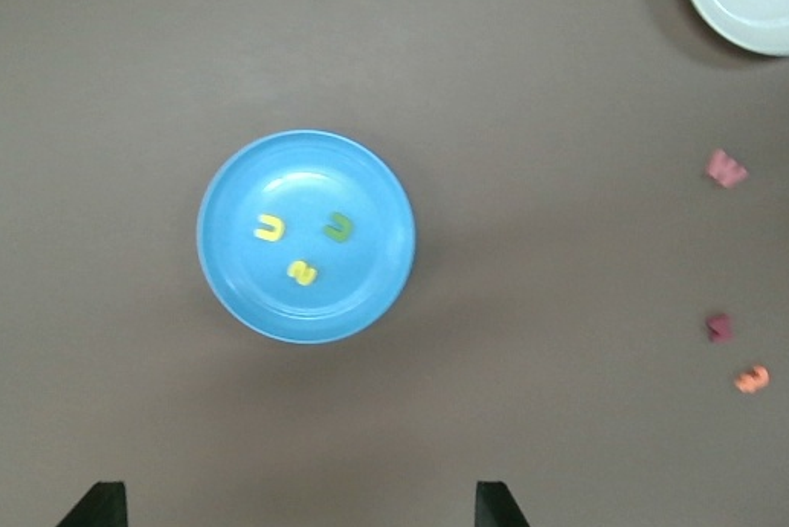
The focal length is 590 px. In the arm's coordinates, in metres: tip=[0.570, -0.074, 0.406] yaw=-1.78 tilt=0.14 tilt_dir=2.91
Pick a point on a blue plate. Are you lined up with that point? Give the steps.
Blue plate: pixel (307, 234)
Spot straight below the gripper: (330, 240)
Offset right in the picture ≈ -0.022 m
Offset up in the picture ≈ 0.007 m
Picture right, in the arm's axes = (cos(yaw), sin(yaw)) = (cos(-1.78), sin(-1.78)) = (-0.208, -0.978)
Picture up, in the arm's axes = (-sin(yaw), cos(yaw)) = (0.978, -0.208)
Move = offset right × picture right + offset up × picture up = -0.022 × (-0.208, -0.978) + 0.007 × (0.978, -0.208) = (0.011, 0.020) m
Target = tip + move = (0.570, -0.074) + (0.011, 0.020) = (0.581, -0.054) m
Length of the move = √(0.011² + 0.020²) = 0.023 m
Lined up (within 0.02 m)? 0.023 ≥ 0.02, so no
